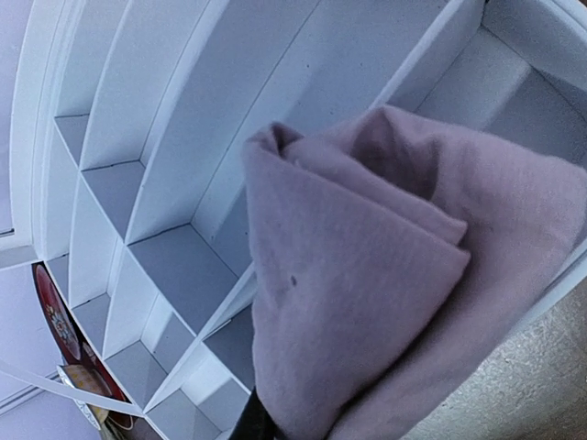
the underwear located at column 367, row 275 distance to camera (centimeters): 5.7
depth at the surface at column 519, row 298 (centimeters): 5.4
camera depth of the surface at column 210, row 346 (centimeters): 12.3
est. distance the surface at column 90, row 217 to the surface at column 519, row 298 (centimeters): 22.5
